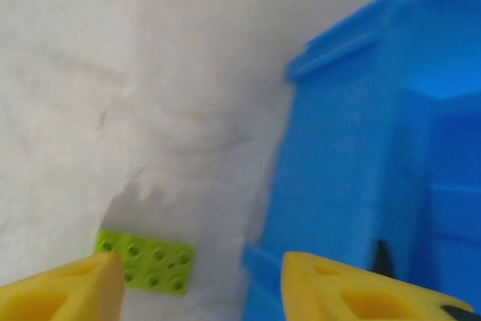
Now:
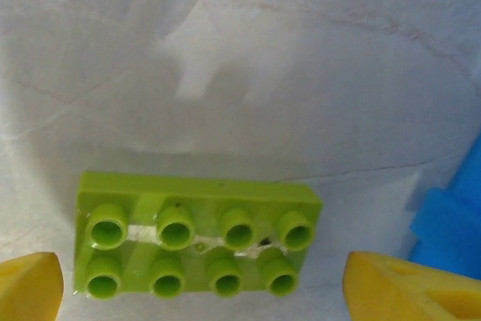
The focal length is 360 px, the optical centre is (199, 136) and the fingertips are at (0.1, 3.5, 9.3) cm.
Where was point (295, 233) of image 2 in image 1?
[182, 258]
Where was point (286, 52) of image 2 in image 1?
[177, 185]
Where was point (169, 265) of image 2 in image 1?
[128, 267]
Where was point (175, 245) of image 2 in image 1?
[132, 258]
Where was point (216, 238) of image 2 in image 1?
[149, 258]
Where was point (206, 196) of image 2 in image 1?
[146, 239]
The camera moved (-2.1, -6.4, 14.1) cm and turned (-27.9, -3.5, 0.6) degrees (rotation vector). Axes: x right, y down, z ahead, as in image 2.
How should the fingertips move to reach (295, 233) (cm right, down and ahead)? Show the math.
In image 1: (182, 258)
Lens distortion: small
With the camera's turn undone = (182, 258) rotated by (27.9, 3.5, -0.6) degrees = (205, 78)
Parallax in y = 78 - 233 = -155 px
Pixels from centre = 78 - 136 = -58 px
Depth = (focal length · move down - pixels from centre · move ahead) / parallax = (360 · (-6.4) - (-58) · 14.1) / (-155) = (-2304 - (-817.8)) / (-155) = -1486.2 / (-155) = 9.6 cm
Right of the camera = (x - centre x) · depth / focal length = (295 - 199) · 9.6 / 360 = 2.6 cm
Down from the camera = (y - centre y) · depth / focal length = (233 - 136) · 9.6 / 360 = 2.6 cm
Offset = (right, down, depth) - fingertips = (2.6, 2.6, 9.6) - (0.1, 3.5, 9.3) = (2.5, -0.9, 0.3) cm
Between the fingers? maybe
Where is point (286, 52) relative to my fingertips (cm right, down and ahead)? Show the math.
In image 1: (177, 185)
Lens distortion: small
With the camera's turn undone = (177, 185) rotated by (27.9, 3.5, -0.6) degrees = (198, 4)
Parallax in x = 198 - 286 = -88 px
Pixels from centre = 198 - 199 = -1 px
Depth = (focal length · move right - pixels from centre · move ahead) / parallax = (360 · (-2.1) - (-1) · 14.1) / (-88) = (-756 - (-14.1)) / (-88) = -741.9 / (-88) = 8.4 cm
Right of the camera = (x - centre x) · depth / focal length = (286 - 199) · 8.4 / 360 = 2.0 cm
Down from the camera = (y - centre y) · depth / focal length = (52 - 136) · 8.4 / 360 = -2.0 cm
Offset = (right, down, depth) - fingertips = (2.0, -2.0, 8.4) - (0.1, 3.5, 9.3) = (1.9, -5.5, -0.9) cm
Between the fingers? no
